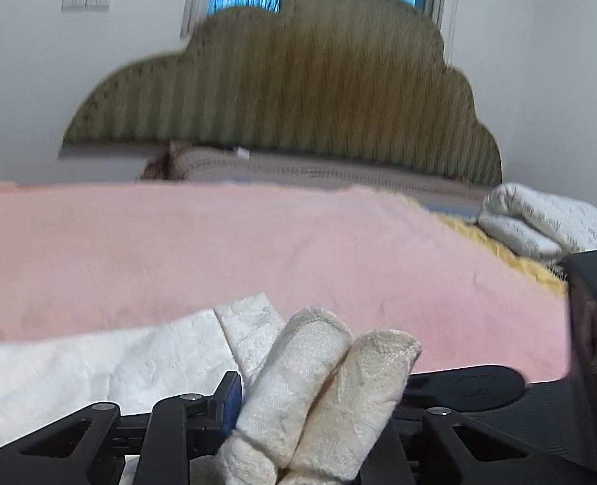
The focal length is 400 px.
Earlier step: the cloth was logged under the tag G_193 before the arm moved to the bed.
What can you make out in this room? bed, headboard, blanket, white cloth, folded bedding, gripper
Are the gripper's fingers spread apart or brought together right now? The gripper is closed, with its two fingers together.
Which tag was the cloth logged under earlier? G_193
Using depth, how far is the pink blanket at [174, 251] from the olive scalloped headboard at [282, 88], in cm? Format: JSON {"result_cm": 108.6}
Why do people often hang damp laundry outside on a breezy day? moving air dries it faster
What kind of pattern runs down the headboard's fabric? stripes
